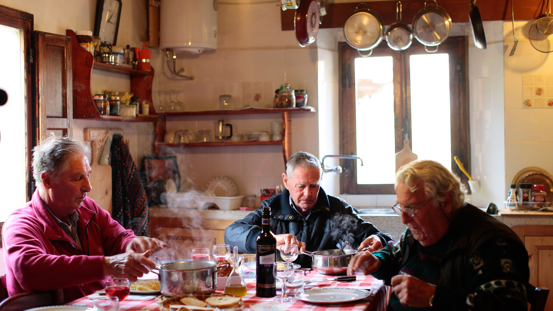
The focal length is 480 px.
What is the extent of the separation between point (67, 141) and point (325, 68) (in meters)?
2.59

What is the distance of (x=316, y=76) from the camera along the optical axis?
4078 millimetres

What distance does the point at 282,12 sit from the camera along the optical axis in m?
4.07

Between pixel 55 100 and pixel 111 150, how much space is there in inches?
30.6

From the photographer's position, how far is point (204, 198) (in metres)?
4.02

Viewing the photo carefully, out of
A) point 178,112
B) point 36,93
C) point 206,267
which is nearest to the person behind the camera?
point 206,267

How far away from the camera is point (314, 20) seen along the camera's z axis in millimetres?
3512

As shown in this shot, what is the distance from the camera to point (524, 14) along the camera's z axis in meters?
3.80

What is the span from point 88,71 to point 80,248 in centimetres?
157

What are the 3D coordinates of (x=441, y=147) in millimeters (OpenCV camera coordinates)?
(1492, -71, 4301)

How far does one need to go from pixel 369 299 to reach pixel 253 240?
863 millimetres

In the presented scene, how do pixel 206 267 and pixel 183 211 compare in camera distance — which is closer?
pixel 206 267

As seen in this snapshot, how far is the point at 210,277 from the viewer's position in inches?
62.4

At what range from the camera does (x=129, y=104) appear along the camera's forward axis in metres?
3.78

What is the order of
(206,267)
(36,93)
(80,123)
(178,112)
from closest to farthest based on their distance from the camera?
(206,267) < (36,93) < (80,123) < (178,112)

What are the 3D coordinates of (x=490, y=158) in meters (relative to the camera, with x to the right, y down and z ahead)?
(1.83, 0.03, 4.07)

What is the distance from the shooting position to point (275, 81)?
4164mm

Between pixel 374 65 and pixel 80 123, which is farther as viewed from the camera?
pixel 374 65

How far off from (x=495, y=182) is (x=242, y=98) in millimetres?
2292

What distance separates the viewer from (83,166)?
7.01 ft

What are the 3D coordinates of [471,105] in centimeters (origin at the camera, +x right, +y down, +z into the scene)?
(172, -44, 421)

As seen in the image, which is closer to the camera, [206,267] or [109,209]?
[206,267]

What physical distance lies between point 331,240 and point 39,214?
1.42 m
